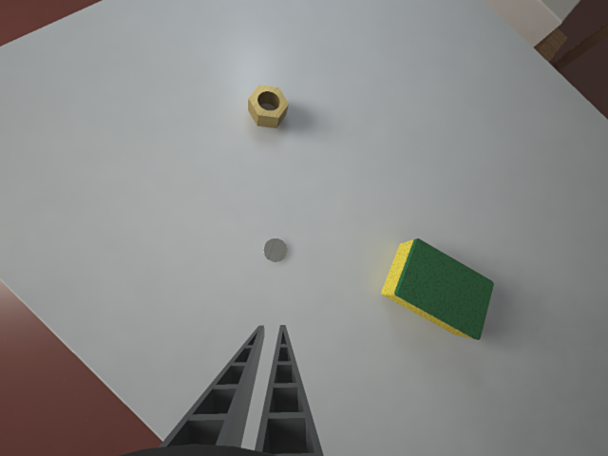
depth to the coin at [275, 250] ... 0.275 metres
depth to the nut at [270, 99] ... 0.307 metres
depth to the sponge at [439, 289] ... 0.270 metres
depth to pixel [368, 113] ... 0.343 metres
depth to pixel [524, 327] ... 0.321 metres
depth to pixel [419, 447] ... 0.263 metres
